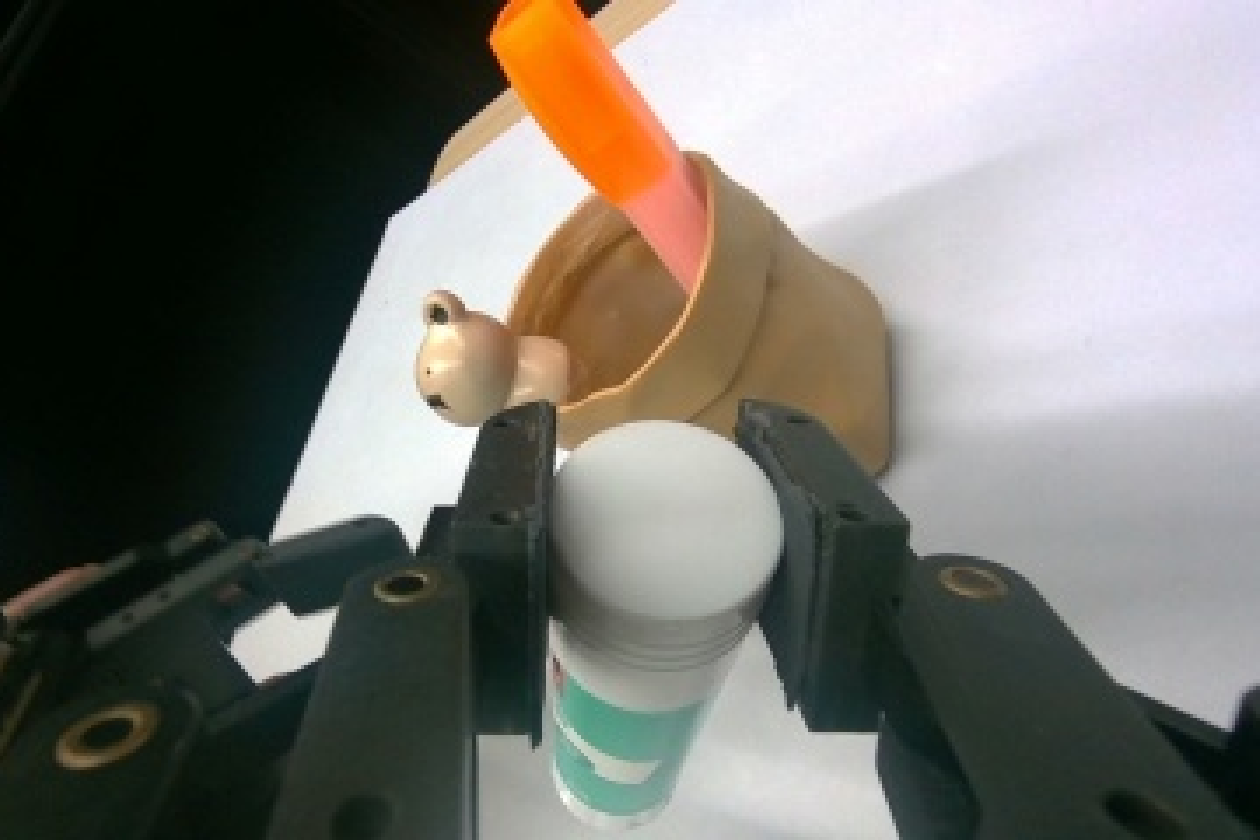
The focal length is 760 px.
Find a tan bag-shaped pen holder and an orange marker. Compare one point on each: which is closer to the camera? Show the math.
Tan bag-shaped pen holder: at (775, 337), depth ≈ 15.9 cm
Orange marker: at (572, 85), depth ≈ 13.7 cm
Compare the depths: 13.7 < 15.9
Closer: orange marker
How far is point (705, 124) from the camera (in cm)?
31.5
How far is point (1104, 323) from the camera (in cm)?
16.1
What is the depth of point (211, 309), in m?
1.127
